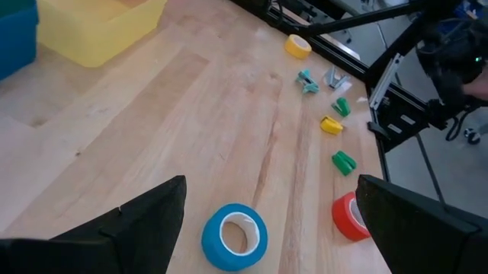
To check whether a tray fits between them, you run a ruler from the blue tape roll toward the blue clip. Which way in the picture does it point, right or left?
Answer: Right
If you spun the picture half a turn, which of the yellow tape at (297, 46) or the blue tape roll would sit higher in the frame?
Answer: The blue tape roll
A list of the two items meant to run from right to left was accidentally written left to right. Which item heads that mistaken list, the blue clip or the blue tape roll?
Answer: The blue tape roll
Reading the picture downward from its upper edge, which comes last, the yellow tape or the blue tape roll?
Answer: The blue tape roll
Suppose the blue tape roll were placed in the blue clip's spot. Would it appear larger in the camera image than it does now?
Answer: No
Suppose the lens is sharp at the distance of the yellow tape. Is the blue tape roll blurry from being in front of the focus or behind the focus?
Answer: In front of the focus
